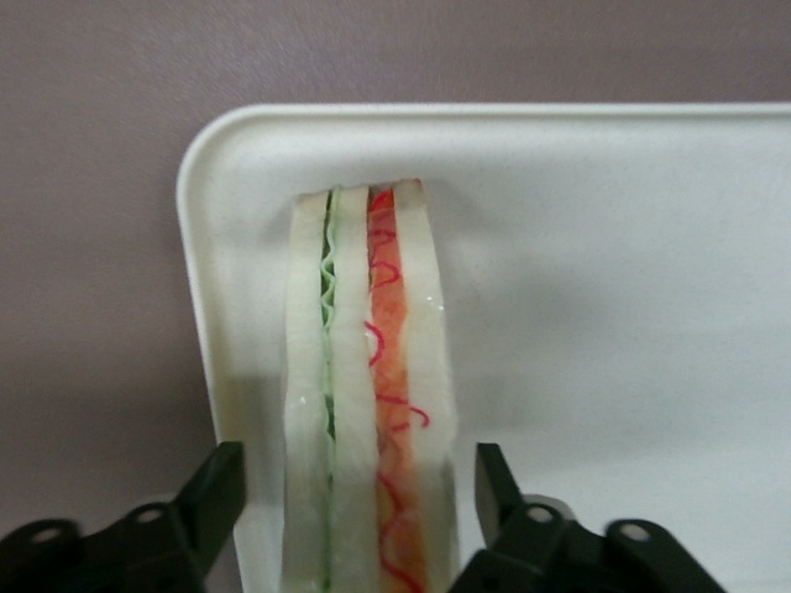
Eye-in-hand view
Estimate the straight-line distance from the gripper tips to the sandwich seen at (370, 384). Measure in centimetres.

3.6 centimetres

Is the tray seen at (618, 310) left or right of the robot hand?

right

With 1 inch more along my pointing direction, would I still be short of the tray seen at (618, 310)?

yes

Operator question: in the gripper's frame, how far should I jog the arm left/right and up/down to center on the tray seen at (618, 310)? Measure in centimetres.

right 10.7 centimetres, up 4.1 centimetres

